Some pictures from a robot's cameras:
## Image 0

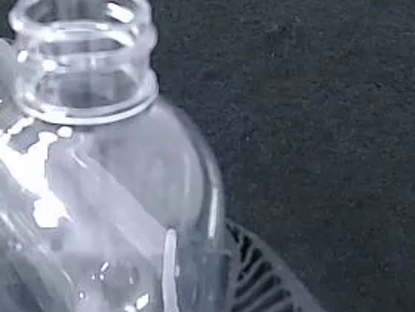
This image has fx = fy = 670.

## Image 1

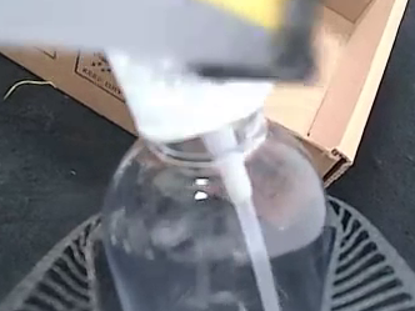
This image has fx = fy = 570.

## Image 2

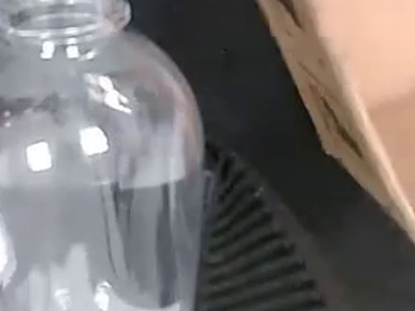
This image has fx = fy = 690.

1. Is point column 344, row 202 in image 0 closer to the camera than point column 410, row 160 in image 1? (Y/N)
Y
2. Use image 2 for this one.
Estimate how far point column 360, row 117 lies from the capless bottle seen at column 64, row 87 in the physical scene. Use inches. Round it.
2 inches
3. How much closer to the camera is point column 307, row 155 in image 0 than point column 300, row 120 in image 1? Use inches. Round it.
2 inches
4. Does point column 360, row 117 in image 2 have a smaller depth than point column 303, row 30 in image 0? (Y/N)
Y
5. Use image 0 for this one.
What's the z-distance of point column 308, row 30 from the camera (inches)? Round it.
9 inches
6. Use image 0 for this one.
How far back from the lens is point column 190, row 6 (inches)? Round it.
9 inches
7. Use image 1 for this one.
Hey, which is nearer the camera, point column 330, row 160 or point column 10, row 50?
point column 330, row 160
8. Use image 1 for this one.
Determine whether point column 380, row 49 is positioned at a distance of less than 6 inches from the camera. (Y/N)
N
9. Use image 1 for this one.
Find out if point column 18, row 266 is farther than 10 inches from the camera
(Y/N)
N
